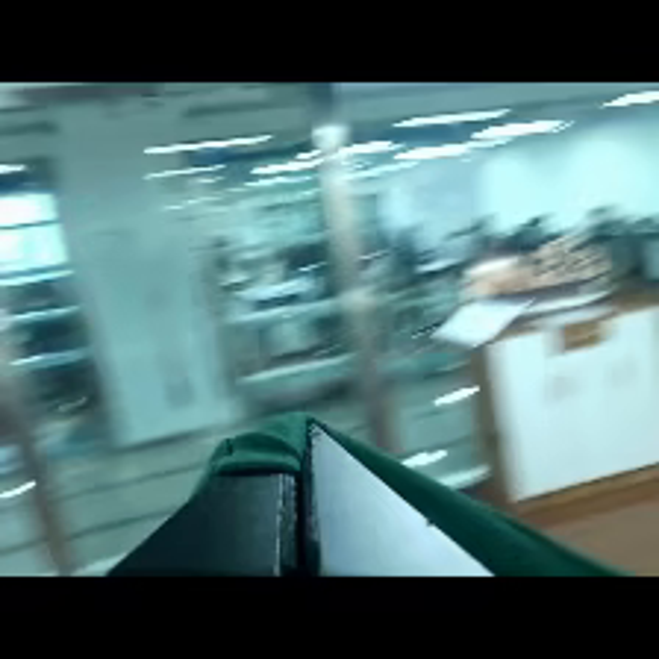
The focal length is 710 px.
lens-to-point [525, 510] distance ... 8.6 feet
